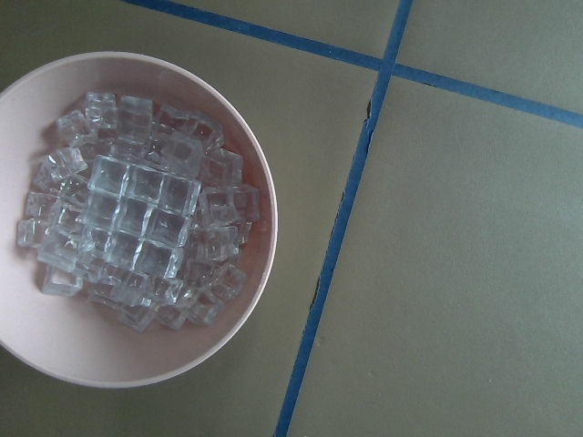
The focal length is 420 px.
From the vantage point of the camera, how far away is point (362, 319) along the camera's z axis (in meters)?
0.343

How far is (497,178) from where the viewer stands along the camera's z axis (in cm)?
33.7

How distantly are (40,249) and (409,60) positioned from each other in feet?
1.025

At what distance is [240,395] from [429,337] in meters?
0.161

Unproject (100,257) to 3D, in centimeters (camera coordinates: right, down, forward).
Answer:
(-13.6, 2.8, 29.8)

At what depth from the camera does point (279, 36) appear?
0.340m

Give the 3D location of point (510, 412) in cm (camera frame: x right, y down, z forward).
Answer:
(17.7, 15.9, 34.1)

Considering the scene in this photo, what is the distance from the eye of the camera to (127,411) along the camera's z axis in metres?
0.349

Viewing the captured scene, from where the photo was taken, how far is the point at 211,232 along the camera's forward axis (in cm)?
29.4

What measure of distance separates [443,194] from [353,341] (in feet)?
0.458

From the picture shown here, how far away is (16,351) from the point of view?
0.260 meters

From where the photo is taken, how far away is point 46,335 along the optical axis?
0.929 feet

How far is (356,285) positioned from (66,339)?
0.216 m

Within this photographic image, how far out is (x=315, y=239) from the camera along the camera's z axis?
0.342 meters

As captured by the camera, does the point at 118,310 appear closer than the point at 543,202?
Yes

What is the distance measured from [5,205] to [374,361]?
0.982 feet

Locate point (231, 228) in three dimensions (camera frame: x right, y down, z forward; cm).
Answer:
(-4.3, 0.8, 29.5)

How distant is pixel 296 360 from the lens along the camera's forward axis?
34.5 centimetres

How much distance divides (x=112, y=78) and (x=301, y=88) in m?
0.142

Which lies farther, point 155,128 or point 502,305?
point 502,305

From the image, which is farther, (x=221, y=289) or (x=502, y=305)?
(x=502, y=305)
